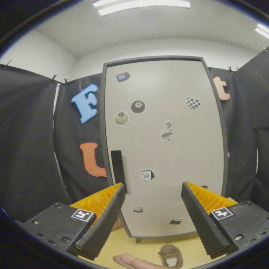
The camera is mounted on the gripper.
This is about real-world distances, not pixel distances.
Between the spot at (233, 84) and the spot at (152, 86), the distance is 39.5 inches.
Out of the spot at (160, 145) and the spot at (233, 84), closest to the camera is the spot at (160, 145).
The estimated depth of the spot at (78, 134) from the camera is 39.8 inches.
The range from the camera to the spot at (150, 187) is 13.4 inches.
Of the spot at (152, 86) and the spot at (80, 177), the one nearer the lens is the spot at (152, 86).
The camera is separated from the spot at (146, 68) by 15.1 inches.
